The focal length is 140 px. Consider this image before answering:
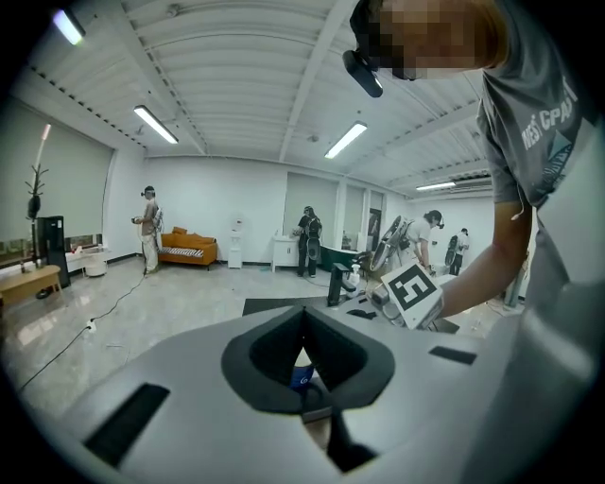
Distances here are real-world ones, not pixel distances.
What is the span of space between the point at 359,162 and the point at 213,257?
4336mm

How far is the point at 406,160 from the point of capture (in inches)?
104.27

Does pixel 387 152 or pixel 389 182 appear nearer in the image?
pixel 387 152

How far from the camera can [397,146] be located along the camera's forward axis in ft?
6.853

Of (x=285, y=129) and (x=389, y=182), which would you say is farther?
(x=389, y=182)

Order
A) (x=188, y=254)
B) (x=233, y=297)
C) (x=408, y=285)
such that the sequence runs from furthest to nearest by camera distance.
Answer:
(x=188, y=254) > (x=233, y=297) > (x=408, y=285)

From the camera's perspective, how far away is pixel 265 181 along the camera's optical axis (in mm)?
3480

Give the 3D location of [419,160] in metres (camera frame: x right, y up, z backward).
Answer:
(2.680, 1.856, -2.492)

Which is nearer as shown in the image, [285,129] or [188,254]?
[285,129]

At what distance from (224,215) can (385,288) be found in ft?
12.520

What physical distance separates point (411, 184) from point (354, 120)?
10.121ft

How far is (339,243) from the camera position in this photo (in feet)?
14.005

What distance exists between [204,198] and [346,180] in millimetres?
4040

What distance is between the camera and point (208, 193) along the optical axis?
313.8cm

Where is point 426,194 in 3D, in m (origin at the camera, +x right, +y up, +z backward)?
(4.321, 1.618, -3.933)

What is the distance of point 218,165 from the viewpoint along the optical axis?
3122mm

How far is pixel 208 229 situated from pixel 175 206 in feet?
3.732

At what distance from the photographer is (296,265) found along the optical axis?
339.6 centimetres

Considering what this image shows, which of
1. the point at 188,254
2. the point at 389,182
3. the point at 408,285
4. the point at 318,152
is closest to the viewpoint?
the point at 408,285

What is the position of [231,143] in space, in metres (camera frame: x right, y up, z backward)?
(-1.662, 2.258, -2.725)

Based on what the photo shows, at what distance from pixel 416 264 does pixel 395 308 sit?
0.070 meters

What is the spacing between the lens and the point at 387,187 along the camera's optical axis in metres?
4.282

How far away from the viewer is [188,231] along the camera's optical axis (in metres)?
3.097
